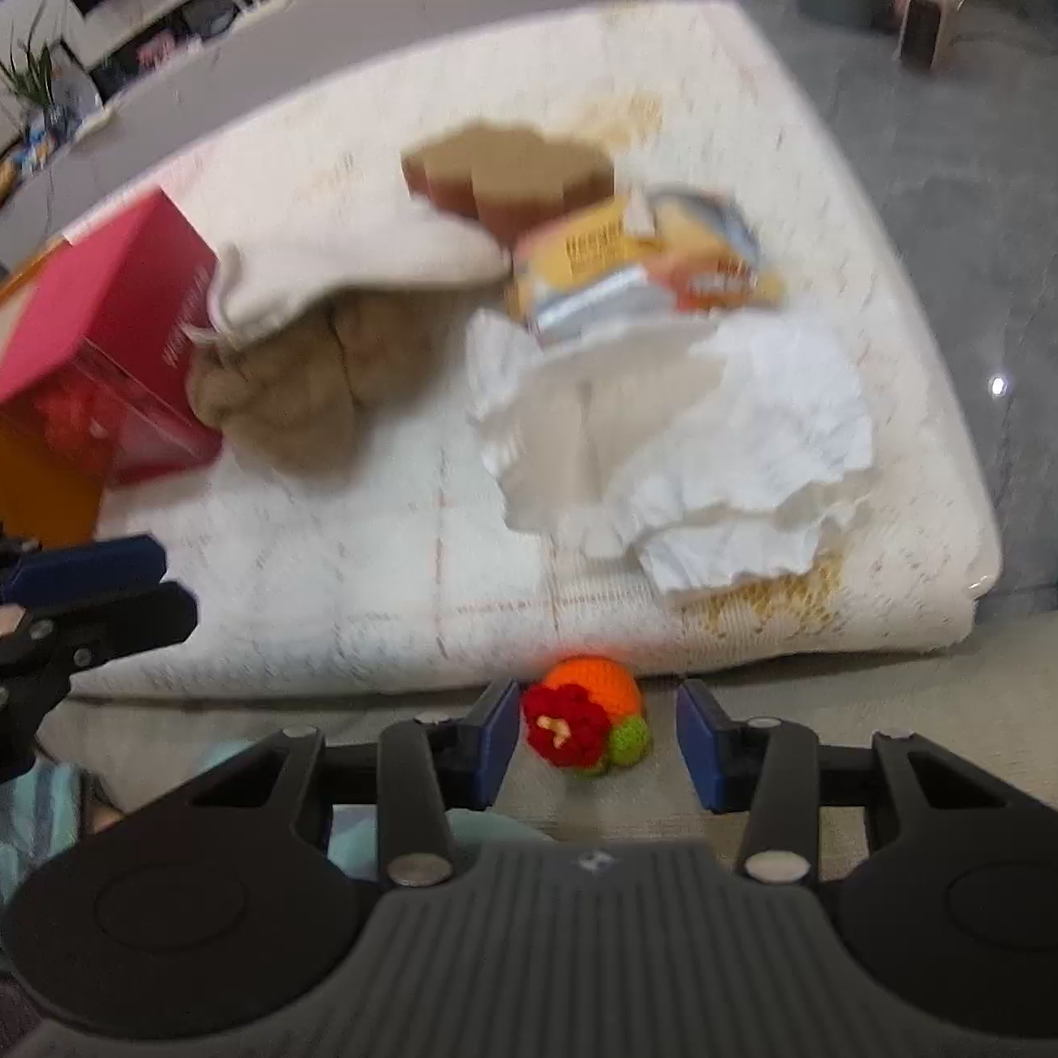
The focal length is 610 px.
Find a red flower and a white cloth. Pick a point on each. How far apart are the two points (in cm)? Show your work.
Red flower: pixel (566, 725), depth ≈ 21.1 cm
White cloth: pixel (697, 446), depth ≈ 21.1 cm
Difference across the image ≈ 10.9 cm
Depth difference = 21.1 − 21.1 = 0.0 cm
Straight-line distance = √(difference across the image² + depth difference²) = √(10.9² + 0.0²) = 10.9 cm
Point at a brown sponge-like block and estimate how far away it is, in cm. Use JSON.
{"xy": [508, 177], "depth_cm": 25.8}
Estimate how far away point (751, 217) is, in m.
0.27
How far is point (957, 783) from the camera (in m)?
0.07
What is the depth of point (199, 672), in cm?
24.3
